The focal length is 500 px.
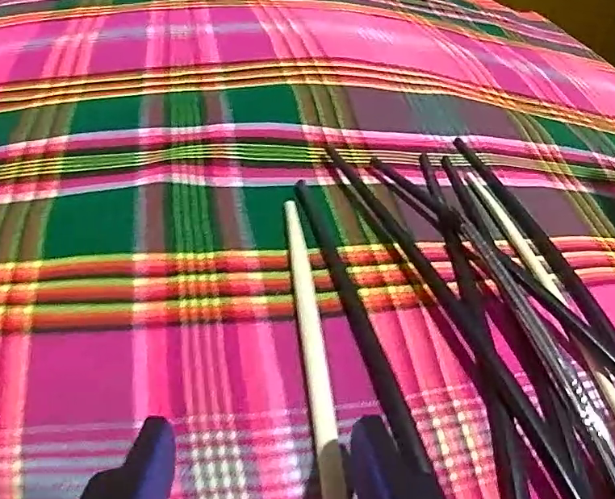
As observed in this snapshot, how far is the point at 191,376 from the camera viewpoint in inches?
5.46

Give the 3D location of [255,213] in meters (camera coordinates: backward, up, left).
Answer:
(-0.191, 0.014, 0.020)

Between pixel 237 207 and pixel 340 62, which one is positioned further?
pixel 340 62

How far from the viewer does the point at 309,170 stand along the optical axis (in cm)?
21.6

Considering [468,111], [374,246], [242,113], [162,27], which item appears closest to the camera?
[374,246]

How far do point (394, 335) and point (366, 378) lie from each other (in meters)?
0.020

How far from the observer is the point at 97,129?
0.698 feet

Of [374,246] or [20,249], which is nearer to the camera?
[20,249]

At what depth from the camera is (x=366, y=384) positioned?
0.485 feet

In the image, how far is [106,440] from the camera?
119mm

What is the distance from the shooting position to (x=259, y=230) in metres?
0.185

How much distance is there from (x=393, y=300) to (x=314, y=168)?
0.075 meters

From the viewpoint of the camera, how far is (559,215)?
231 mm

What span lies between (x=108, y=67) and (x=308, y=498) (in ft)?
0.815

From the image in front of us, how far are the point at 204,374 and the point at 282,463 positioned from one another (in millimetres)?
35

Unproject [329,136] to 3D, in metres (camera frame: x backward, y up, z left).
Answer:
(-0.236, 0.055, -0.011)

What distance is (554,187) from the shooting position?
249 millimetres

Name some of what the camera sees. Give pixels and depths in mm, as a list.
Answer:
- plaid-covered table [24,231]: 164 mm
